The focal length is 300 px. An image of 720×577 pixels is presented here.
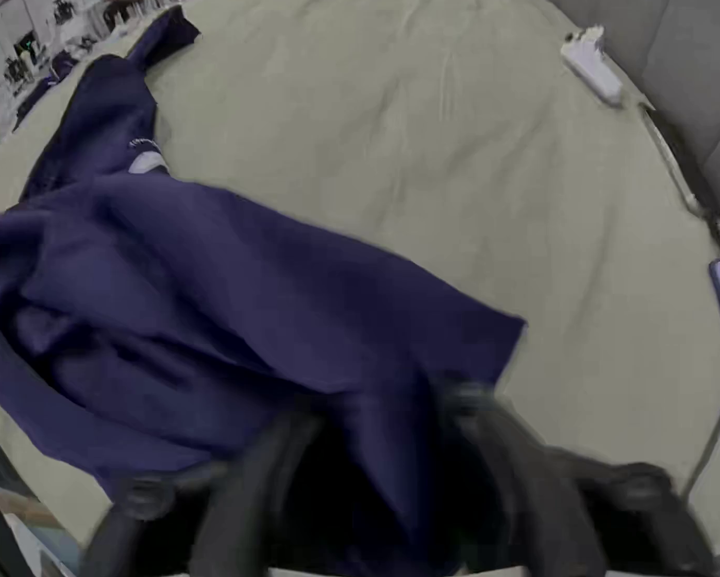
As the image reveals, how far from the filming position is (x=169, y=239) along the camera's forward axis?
0.134 metres

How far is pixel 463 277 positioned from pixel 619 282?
0.090 metres

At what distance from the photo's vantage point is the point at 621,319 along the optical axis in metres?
0.110

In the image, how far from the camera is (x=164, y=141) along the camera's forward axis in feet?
0.623

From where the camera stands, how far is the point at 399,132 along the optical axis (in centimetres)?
16.7

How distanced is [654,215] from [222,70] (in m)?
0.396

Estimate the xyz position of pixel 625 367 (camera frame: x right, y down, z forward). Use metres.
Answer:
(0.124, 0.044, 0.101)

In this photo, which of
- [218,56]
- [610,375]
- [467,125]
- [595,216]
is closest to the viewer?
[610,375]

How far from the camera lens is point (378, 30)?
0.236 m

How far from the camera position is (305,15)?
0.889ft

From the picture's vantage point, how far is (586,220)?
0.132 meters

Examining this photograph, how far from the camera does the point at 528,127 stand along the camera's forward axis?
163 millimetres

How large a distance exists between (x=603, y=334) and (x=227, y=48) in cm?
43.5

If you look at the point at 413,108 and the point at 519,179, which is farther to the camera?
the point at 413,108

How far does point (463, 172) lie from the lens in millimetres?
151

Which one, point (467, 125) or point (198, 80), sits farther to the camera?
point (198, 80)

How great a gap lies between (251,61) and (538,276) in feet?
1.022

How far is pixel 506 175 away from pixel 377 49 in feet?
0.610

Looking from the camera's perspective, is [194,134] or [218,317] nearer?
[218,317]

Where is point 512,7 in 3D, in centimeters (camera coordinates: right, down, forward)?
(23.7, -44.7, 28.2)

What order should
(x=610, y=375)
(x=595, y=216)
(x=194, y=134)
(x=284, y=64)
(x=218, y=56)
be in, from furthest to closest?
(x=218, y=56) → (x=284, y=64) → (x=194, y=134) → (x=595, y=216) → (x=610, y=375)

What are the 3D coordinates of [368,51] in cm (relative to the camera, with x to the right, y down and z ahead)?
(0.2, -21.6, 21.4)

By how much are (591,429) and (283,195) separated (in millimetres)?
192
